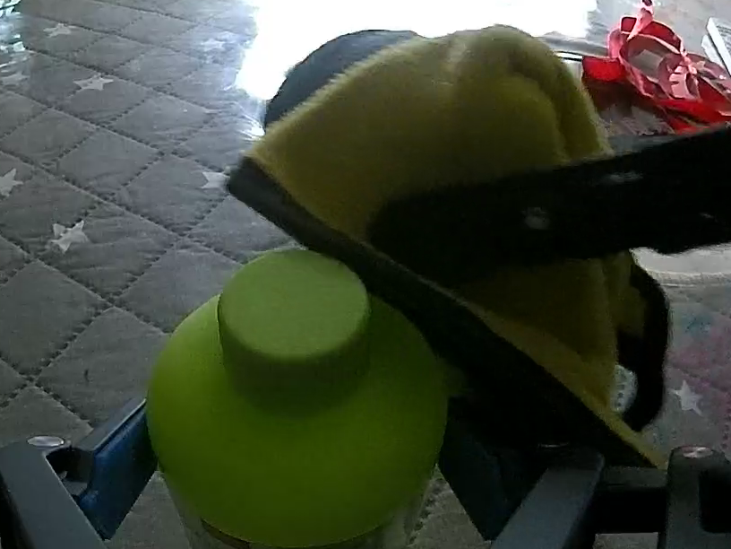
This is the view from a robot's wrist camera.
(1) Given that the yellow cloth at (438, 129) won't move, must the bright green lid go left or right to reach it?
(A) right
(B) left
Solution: A
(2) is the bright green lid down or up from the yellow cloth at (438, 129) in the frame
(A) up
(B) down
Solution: B
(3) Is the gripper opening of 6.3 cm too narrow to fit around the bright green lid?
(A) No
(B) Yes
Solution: A
